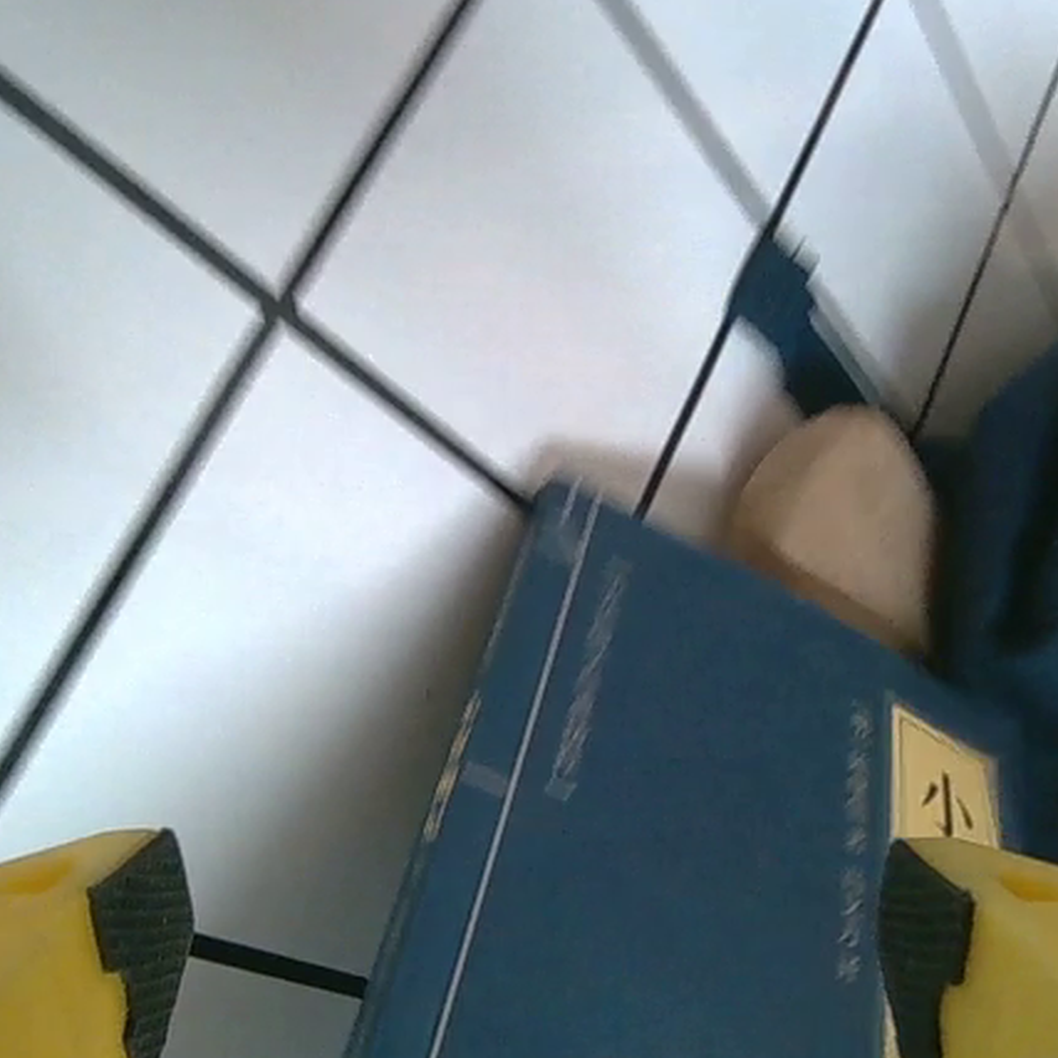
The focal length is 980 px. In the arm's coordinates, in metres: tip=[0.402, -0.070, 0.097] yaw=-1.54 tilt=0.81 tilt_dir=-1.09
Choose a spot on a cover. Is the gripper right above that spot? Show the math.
Cover: pixel (697, 843)
Where the gripper would land: (155, 682)
Offset right in the picture ≈ 0.076 m
Offset up in the picture ≈ -0.034 m
Picture right, in the arm's axes = (cos(yaw), sin(yaw)) = (cos(-1.54), sin(-1.54)) = (0.031, -1.000)
Picture up, in the arm's axes = (-sin(yaw), cos(yaw)) = (1.000, 0.031)
Move = offset right × picture right + offset up × picture up = 0.076 × (0.031, -1.000) + (-0.034) × (1.000, 0.031) = (-0.032, -0.077) m
New position = tip + move = (0.402, -0.070) + (-0.032, -0.077) = (0.370, -0.147) m
Distance to move = √((-0.032)² + (-0.077)²) = 0.083 m
Lined up (within 0.02 m)? 0.083 ≥ 0.02, so no
